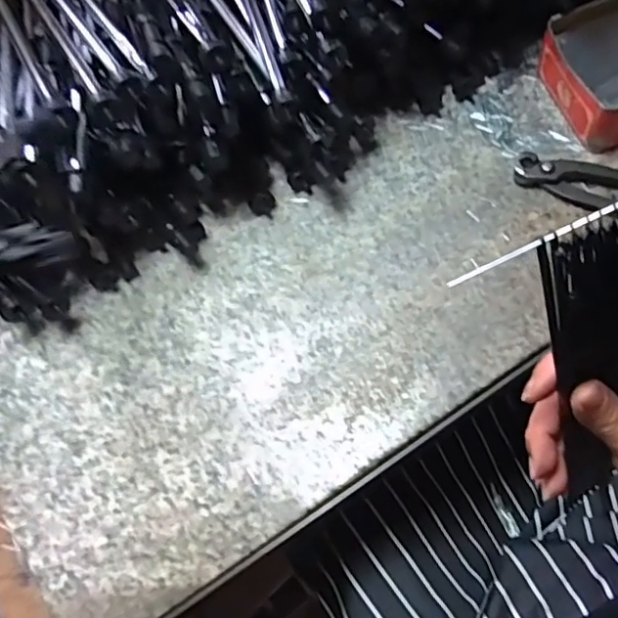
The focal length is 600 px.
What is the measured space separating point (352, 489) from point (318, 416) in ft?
0.184

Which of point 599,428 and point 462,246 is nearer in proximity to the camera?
point 599,428

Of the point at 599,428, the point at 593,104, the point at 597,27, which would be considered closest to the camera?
the point at 599,428

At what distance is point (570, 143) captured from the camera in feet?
1.501

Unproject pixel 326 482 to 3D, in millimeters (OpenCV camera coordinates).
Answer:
(14, 118, 398)

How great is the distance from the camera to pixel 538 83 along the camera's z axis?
1.615 ft

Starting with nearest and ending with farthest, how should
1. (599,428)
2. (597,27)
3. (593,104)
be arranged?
(599,428) < (593,104) < (597,27)

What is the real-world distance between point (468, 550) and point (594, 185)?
1.102 feet

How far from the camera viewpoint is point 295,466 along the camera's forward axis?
0.407 metres

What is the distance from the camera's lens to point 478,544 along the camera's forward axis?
52.8 cm

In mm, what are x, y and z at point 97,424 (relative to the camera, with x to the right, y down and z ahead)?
(-140, 84, 451)

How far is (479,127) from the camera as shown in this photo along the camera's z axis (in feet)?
1.598

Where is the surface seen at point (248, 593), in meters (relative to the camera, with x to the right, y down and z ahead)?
(-0.086, 0.445, 0.930)

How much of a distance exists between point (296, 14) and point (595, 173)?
247 millimetres

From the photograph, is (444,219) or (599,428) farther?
(444,219)

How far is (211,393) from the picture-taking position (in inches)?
17.38

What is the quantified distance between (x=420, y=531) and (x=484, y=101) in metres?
0.377

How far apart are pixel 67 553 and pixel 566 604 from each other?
0.350 m

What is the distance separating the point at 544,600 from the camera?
426 mm

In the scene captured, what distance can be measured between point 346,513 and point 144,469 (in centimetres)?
18.1

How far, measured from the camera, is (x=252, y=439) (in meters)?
0.421

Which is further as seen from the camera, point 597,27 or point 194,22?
point 597,27

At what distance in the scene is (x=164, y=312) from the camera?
1.562 ft
